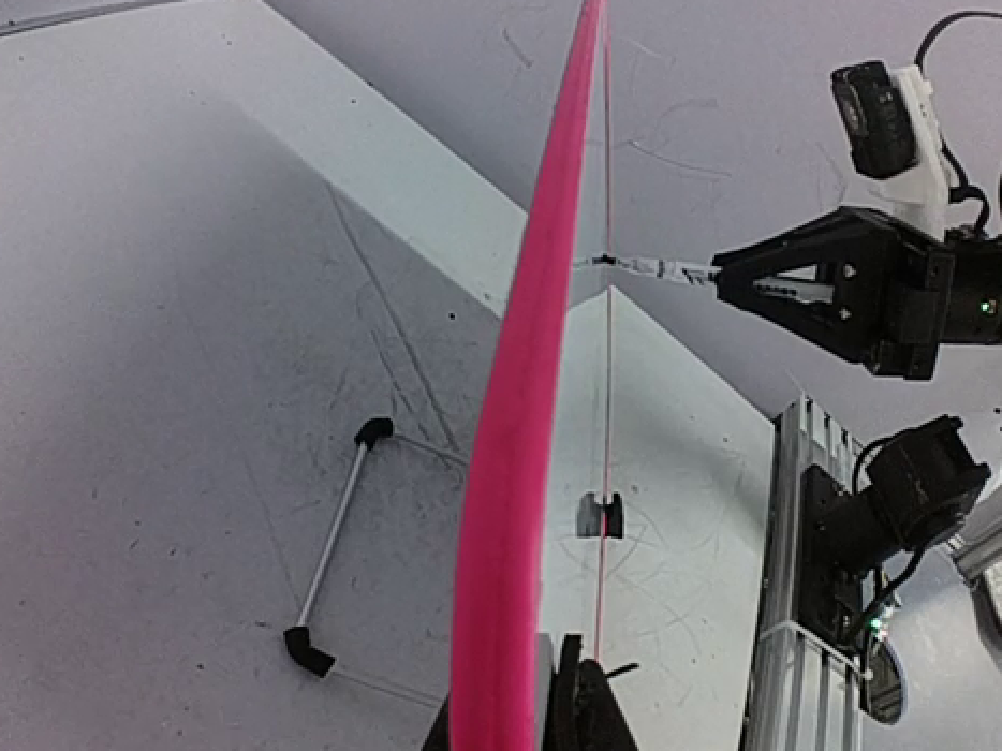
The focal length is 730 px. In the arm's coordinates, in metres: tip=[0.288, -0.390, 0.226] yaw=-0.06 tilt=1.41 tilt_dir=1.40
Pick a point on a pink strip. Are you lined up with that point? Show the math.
Pink strip: pixel (505, 490)
Spot straight below the gripper: below the image
Error right in the image: about -0.030 m
Error up in the image: about -0.007 m, after correcting for the viewing angle (in raw pixels, the point is above the landing spot)
Image right, in the arm's axes = (cos(yaw), sin(yaw)) = (cos(-0.06), sin(-0.06)) = (0.998, -0.060)
Image up, in the arm's axes = (-sin(yaw), cos(yaw)) = (0.060, 0.998)
Move = error right * image right + error up * image up = -0.030 * (0.998, -0.060) + (-0.007) * (0.060, 0.998) = (-0.030, -0.005) m
New position = tip + move = (0.288, -0.390) + (-0.030, -0.005) = (0.258, -0.395) m
Distance to move = sqrt((-0.030)^2 + (-0.005)^2) = 0.030 m
Lined up (within 0.02 m)? 0.030 >= 0.02, so no
